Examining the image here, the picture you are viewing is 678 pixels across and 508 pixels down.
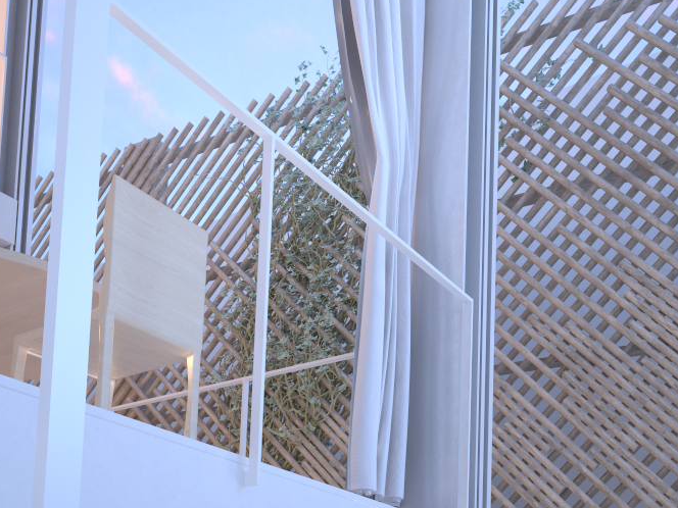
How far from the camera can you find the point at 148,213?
1.42 m

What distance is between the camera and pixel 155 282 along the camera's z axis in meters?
1.39

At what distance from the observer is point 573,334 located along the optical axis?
3693 mm

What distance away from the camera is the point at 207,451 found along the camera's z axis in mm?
1167

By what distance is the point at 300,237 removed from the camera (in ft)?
15.2

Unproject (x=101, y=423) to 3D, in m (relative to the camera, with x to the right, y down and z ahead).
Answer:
(-0.29, 0.19, 1.03)

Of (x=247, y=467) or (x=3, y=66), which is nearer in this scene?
(x=247, y=467)

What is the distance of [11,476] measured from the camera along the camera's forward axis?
913mm

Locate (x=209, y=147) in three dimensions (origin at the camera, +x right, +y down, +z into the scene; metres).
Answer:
(-0.72, -0.54, 5.32)

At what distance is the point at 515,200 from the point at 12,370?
124 inches

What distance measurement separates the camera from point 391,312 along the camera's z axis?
1.89 metres

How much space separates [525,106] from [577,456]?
1615 millimetres

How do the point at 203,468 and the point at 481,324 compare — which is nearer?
the point at 203,468

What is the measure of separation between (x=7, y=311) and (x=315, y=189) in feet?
10.3

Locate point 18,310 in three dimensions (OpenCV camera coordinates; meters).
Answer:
(-0.58, 0.10, 1.62)

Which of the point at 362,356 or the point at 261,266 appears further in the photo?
the point at 362,356

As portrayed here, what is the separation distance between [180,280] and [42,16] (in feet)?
8.50

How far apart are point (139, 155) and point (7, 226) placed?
2.39 m

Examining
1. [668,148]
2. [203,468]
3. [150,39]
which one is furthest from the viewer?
[668,148]

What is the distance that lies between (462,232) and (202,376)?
111 inches

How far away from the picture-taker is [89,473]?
996 mm

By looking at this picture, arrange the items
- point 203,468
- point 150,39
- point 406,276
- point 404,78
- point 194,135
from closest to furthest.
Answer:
1. point 203,468
2. point 150,39
3. point 406,276
4. point 404,78
5. point 194,135

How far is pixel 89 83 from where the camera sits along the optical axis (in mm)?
411
